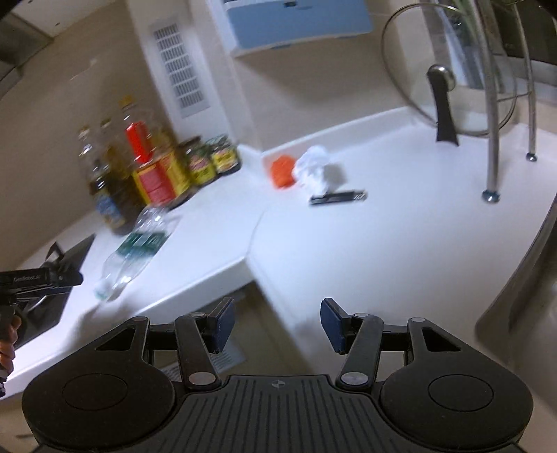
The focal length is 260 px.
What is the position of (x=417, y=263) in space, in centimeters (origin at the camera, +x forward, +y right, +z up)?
(21.0, 14.4, -2.6)

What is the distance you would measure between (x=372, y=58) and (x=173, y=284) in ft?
2.012

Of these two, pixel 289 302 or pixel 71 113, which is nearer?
pixel 289 302

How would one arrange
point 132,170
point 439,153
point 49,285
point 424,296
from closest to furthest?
point 424,296 < point 49,285 < point 439,153 < point 132,170

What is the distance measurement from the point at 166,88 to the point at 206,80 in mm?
105

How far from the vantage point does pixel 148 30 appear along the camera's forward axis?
446 millimetres

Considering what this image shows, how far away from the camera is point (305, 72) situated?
0.422m

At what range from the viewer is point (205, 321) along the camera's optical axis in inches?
3.69

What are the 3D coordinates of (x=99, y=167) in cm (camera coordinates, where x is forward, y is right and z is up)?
(47.4, -37.5, 15.4)

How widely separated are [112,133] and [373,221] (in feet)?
1.928

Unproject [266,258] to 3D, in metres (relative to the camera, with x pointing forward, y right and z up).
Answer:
(0.297, 0.001, -0.025)

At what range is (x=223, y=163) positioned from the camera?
1.971 feet

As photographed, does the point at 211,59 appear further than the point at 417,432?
Yes

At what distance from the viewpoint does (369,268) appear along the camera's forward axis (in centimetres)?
22.9

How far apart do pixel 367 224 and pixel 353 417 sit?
0.268 meters

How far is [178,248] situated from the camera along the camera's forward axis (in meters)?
0.391

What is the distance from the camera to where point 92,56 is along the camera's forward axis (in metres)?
0.508

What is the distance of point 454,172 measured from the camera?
11.99 inches

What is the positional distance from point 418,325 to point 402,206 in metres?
0.253

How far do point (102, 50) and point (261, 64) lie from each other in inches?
22.64

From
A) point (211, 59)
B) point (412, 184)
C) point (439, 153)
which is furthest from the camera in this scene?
point (211, 59)

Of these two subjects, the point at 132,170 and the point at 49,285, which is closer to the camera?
the point at 49,285

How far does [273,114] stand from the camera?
0.441m
